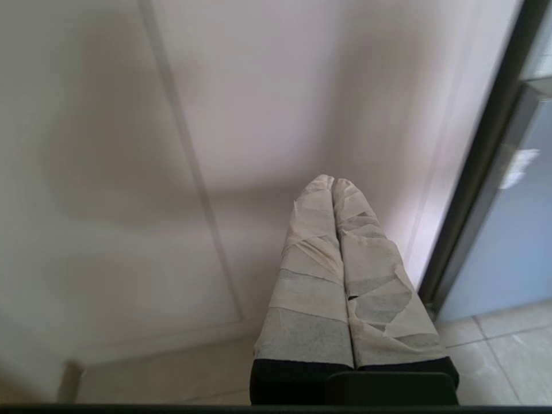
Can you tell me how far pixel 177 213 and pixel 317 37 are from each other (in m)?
0.41

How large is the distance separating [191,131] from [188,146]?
3.0cm

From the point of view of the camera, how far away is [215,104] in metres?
0.58

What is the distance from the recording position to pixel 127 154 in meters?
0.62

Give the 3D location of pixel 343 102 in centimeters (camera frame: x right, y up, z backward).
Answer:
(11.1, 17.2, -60.9)

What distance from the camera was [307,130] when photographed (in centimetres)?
63.9

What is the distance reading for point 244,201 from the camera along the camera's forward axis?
2.420 feet

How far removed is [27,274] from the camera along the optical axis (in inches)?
30.77

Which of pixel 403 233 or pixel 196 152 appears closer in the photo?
pixel 196 152

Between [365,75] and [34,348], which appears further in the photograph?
[34,348]

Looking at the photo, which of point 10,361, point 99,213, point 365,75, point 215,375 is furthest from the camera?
point 215,375

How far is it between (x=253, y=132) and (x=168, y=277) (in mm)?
434

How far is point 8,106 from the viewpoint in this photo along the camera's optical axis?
530mm

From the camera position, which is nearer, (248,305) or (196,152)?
(196,152)

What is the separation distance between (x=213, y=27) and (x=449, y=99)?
1.353 ft

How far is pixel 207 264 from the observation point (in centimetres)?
86.3

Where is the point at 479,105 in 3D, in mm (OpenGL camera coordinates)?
(369, 185, -658)

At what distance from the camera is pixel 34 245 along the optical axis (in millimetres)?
726

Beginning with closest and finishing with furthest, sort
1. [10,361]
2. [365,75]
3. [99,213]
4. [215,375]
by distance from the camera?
[365,75] < [99,213] < [10,361] < [215,375]

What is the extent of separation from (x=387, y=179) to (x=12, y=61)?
2.067 ft

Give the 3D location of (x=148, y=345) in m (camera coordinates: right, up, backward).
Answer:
(-0.369, -0.401, -1.100)

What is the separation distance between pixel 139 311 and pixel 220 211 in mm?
404

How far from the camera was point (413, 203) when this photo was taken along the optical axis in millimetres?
825
